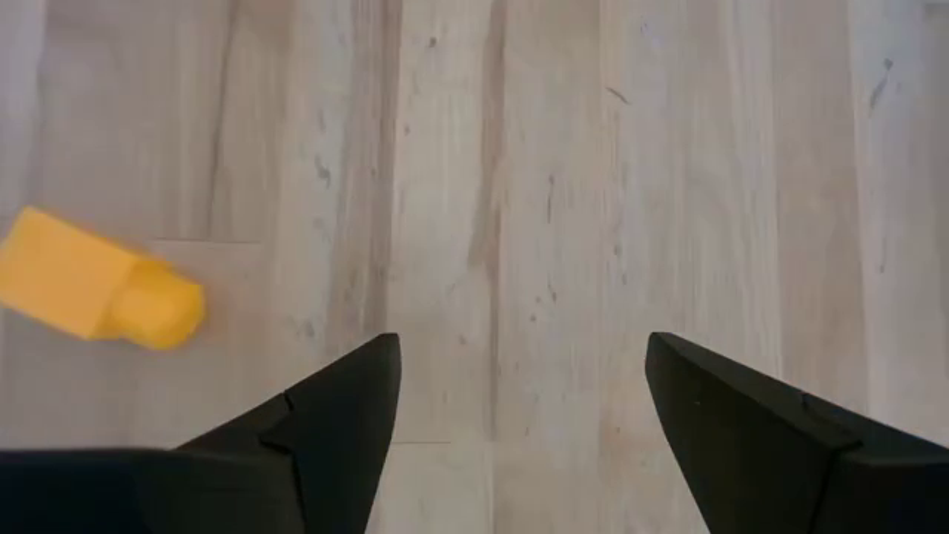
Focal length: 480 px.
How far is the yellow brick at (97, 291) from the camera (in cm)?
15.5
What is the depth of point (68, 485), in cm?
3.5
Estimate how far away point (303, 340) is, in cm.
19.4
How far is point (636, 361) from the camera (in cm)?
21.6
